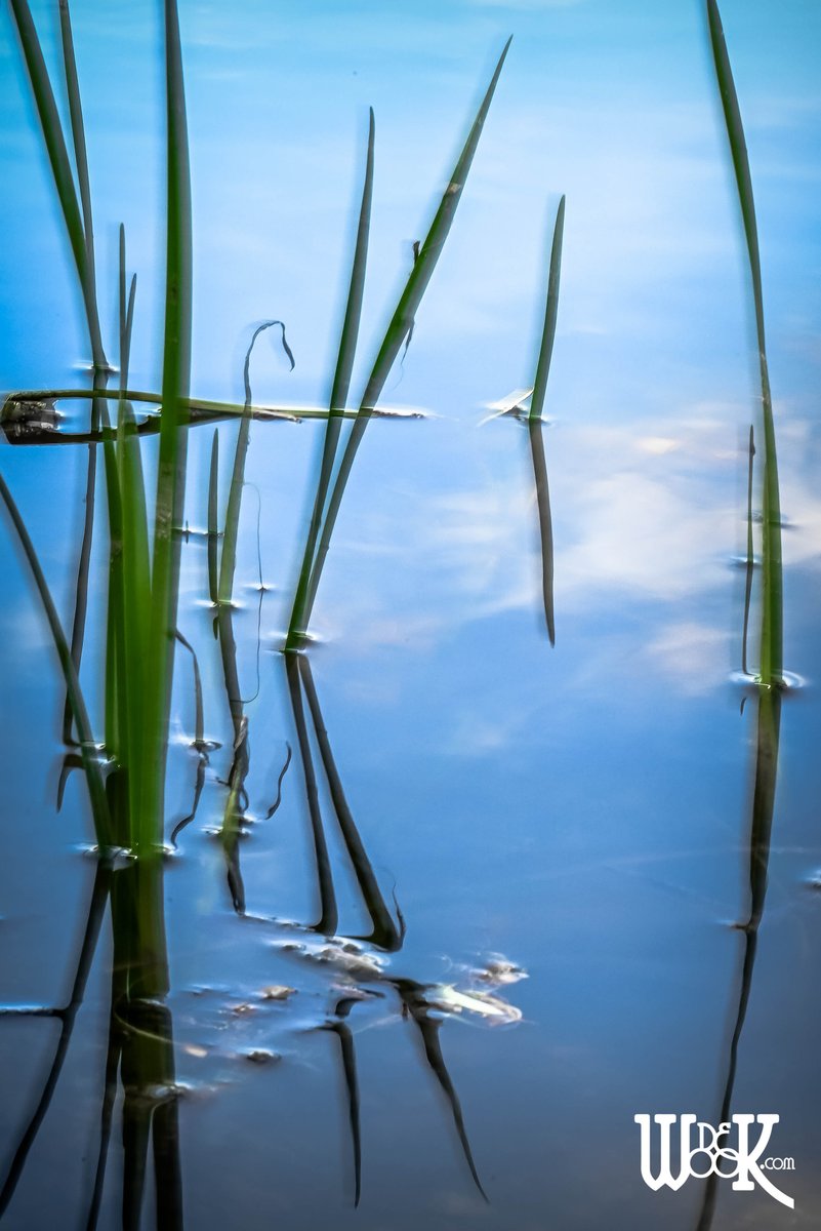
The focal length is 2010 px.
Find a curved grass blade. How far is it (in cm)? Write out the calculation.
Position in the image: (400, 328)
Opposite edges: (306, 624), (507, 43)
Size in the image = sqrt((507 - 306)^2 + (624 - 43)^2) = 615 px
Physical size ≈ 40.6 cm
Depth = focal length * physical size / size in the image = 2010 * 40.6 / 615 = 132.7 cm
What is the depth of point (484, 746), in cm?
131.3
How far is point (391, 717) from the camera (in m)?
1.35
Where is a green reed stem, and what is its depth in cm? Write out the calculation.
Position in the image: (337, 399)
Opposite edges: (292, 646), (370, 111)
Size in the image = sqrt((370 - 292)^2 + (646 - 111)^2) = 541 px
Physical size ≈ 35.9 cm
Depth = focal length * physical size / size in the image = 2010 * 35.9 / 541 = 133.4 cm
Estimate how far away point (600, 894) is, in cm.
117.3
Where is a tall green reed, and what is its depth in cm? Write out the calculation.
Position in the image: (378, 368)
Opposite edges: (285, 644), (506, 43)
Size in the image = sqrt((506 - 285)^2 + (644 - 43)^2) = 640 px
Physical size ≈ 42.5 cm
Depth = focal length * physical size / size in the image = 2010 * 42.5 / 640 = 133.5 cm
